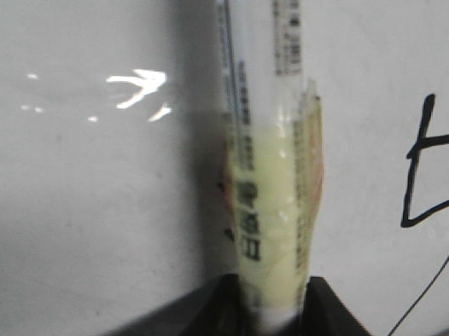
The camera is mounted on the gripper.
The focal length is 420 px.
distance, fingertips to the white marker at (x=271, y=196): 5.2 cm.
